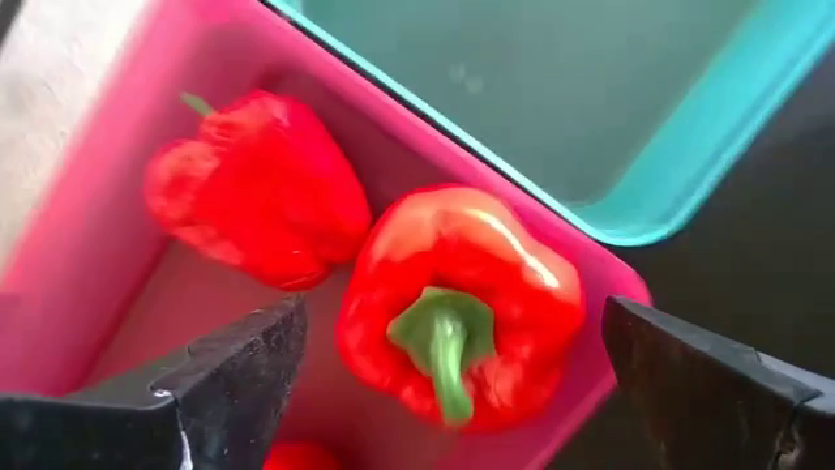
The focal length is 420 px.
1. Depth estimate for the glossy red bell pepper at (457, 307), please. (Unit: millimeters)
106 millimeters.
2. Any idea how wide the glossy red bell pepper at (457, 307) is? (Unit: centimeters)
6.0 centimeters.
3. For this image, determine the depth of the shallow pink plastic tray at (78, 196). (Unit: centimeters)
16.3 centimeters.
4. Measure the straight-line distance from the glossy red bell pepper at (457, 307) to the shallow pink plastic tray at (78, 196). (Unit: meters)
0.157 meters.
